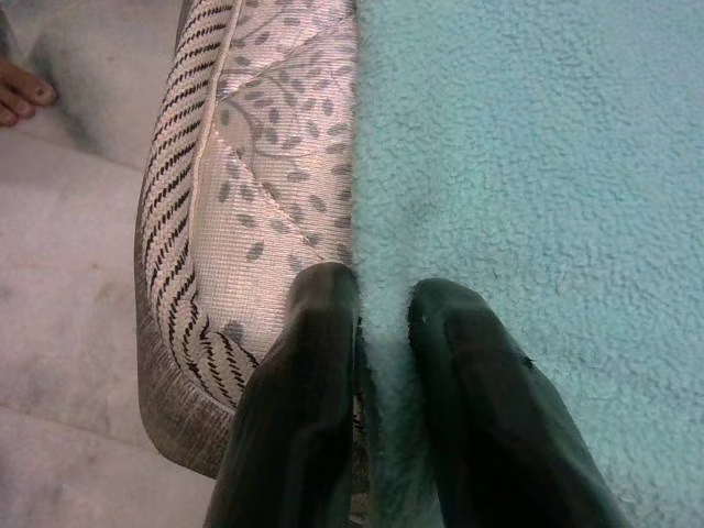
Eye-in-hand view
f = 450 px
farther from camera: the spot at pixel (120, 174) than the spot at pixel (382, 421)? Yes.
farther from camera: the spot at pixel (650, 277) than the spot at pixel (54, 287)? No.
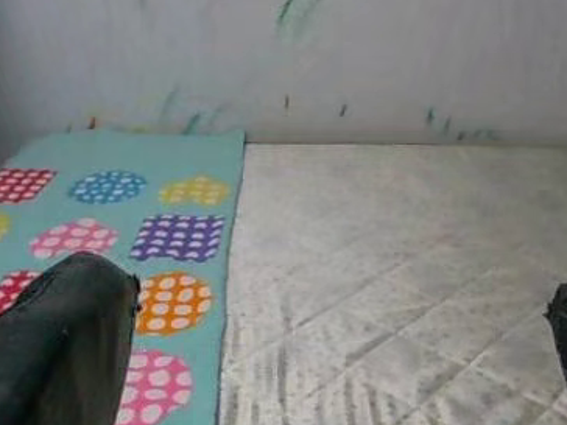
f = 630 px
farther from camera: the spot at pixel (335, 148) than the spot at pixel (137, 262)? Yes.
